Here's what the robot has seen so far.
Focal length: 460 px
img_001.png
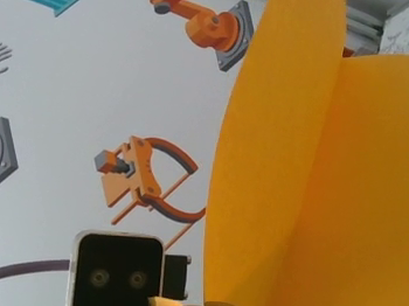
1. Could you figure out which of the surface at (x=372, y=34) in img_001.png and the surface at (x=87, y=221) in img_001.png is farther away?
the surface at (x=372, y=34) in img_001.png
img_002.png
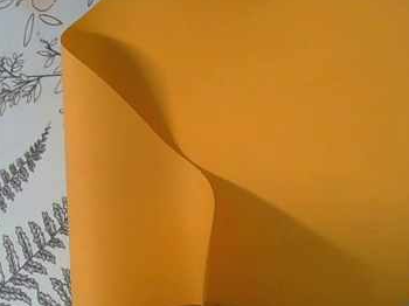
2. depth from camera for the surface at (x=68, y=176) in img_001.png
66.6 cm
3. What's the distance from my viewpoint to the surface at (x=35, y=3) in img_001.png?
68.6 cm
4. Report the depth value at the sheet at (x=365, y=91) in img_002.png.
9.2 cm
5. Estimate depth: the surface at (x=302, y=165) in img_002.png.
9.4 cm
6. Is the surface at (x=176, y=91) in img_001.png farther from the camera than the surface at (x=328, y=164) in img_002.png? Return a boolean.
true
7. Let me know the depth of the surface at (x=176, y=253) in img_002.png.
10.2 cm
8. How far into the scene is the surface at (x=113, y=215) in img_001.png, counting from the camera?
67.4 cm
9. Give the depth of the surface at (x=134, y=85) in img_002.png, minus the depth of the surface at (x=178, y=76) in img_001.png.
-61.3 cm
